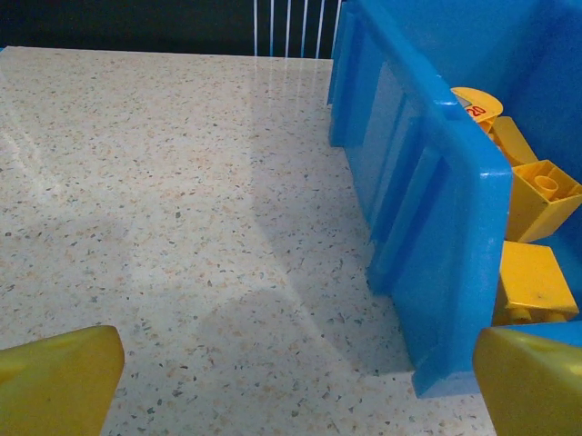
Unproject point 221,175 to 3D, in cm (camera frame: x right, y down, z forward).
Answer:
(-5.0, -3.0, 25.7)

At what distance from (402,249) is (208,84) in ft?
0.896

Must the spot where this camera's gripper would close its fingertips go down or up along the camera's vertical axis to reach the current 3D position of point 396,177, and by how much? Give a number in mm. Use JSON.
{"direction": "up", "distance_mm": 51}

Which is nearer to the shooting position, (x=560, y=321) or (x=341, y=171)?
(x=560, y=321)

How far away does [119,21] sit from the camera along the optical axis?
1.278ft

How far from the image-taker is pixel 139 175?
25.1 cm

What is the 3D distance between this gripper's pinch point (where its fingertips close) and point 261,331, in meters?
0.091

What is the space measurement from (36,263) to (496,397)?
22.4 cm

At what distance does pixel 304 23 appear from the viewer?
1.311ft

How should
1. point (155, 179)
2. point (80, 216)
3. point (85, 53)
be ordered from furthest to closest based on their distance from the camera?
point (85, 53)
point (155, 179)
point (80, 216)

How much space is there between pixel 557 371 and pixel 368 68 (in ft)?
0.579

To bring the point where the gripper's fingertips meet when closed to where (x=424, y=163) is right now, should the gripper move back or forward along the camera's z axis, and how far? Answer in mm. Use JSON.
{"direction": "forward", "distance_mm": 31}

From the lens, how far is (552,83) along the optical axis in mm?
234

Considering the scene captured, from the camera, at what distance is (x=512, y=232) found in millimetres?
217

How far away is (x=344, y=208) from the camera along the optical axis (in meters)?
0.242

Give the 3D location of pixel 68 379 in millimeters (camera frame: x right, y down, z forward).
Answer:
(-47, 34, 74)

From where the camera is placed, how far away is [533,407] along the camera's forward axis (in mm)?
71

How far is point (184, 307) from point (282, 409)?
0.071 m

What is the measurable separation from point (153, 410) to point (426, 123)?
0.161 metres

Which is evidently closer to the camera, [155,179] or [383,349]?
[383,349]

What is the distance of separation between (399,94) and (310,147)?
0.135m

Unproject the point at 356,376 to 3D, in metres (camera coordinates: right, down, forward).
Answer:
(0.031, 0.075, 0.167)

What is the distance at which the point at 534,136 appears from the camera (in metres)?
0.250

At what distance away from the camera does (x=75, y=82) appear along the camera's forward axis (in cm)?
33.4

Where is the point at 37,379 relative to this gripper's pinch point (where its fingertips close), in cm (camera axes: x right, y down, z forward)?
(-4.9, -0.4, -2.7)

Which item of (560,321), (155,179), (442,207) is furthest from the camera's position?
(155,179)

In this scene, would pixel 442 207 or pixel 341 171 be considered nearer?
pixel 442 207
